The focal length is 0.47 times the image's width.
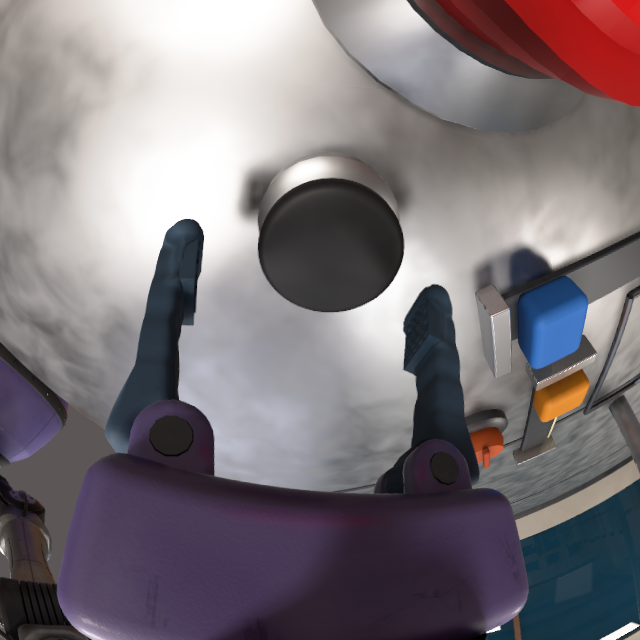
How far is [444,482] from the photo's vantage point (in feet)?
0.198

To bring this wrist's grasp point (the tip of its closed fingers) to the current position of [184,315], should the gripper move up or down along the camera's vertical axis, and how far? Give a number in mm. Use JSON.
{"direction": "down", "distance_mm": 19}

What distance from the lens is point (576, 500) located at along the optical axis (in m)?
1.627

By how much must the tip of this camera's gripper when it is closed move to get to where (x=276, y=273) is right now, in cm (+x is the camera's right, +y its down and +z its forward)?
(-1.5, 0.2, -1.4)

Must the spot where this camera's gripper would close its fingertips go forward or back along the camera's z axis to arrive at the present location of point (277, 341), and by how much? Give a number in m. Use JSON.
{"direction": "forward", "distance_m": 0.083}

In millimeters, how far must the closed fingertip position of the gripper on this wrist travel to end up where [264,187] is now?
56

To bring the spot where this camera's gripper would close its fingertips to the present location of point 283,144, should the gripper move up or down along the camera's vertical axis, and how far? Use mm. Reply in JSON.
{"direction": "up", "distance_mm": 66}

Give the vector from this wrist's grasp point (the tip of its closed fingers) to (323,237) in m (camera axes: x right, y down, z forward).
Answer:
(0.004, -0.011, -0.025)

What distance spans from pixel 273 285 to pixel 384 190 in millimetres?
67

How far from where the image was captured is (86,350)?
227mm

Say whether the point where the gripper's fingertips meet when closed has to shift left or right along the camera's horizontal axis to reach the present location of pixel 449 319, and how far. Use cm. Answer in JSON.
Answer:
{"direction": "right", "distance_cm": 6.0}

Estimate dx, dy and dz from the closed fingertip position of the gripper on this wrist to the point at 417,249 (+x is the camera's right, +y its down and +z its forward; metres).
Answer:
(0.061, -0.022, 0.034)

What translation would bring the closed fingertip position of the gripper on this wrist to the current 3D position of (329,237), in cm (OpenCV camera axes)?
(0.7, -1.1, -2.5)

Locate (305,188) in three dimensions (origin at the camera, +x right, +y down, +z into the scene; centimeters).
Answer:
(-0.5, -4.7, 9.9)

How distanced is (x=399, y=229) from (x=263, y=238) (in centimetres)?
5.2

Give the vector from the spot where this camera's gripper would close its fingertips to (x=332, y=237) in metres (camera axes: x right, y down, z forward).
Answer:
(0.008, -0.011, -0.025)

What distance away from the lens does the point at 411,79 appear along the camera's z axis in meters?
0.096

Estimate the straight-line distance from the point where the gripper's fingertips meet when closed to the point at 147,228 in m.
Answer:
0.110

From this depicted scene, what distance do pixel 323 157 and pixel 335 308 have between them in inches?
2.67

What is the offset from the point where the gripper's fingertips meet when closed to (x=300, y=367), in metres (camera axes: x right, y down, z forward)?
(-0.013, 0.059, 0.102)
